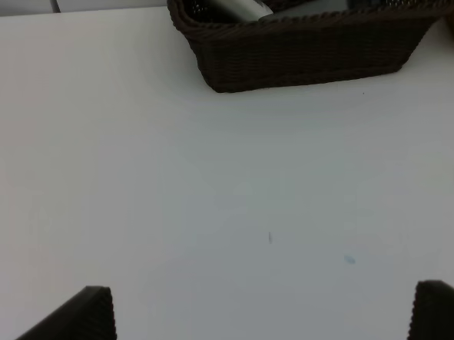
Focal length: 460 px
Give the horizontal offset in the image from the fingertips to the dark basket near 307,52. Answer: 61mm right, more or less.
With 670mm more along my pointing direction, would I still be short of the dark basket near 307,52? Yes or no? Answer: No
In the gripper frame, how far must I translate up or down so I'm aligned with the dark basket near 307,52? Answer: Nudge it 11mm up.
